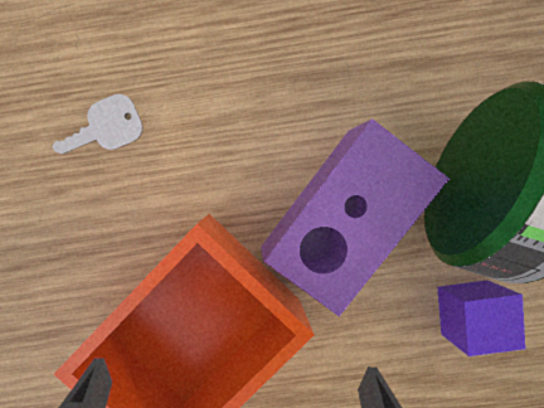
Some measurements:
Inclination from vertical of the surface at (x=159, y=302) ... 90°
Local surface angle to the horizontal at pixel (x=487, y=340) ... 0°
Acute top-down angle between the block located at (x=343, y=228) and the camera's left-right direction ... 53°
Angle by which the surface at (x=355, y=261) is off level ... 0°
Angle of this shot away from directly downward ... 5°
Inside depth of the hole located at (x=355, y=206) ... 1.7 centimeters
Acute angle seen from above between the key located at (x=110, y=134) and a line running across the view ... 22°
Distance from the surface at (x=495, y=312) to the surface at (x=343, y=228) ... 9.4 centimeters
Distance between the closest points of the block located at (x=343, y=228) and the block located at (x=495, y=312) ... 5.1 centimeters
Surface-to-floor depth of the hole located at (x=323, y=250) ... 3.3 centimeters
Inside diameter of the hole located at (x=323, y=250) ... 2.2 centimeters
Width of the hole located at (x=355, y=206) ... 1.1 centimeters
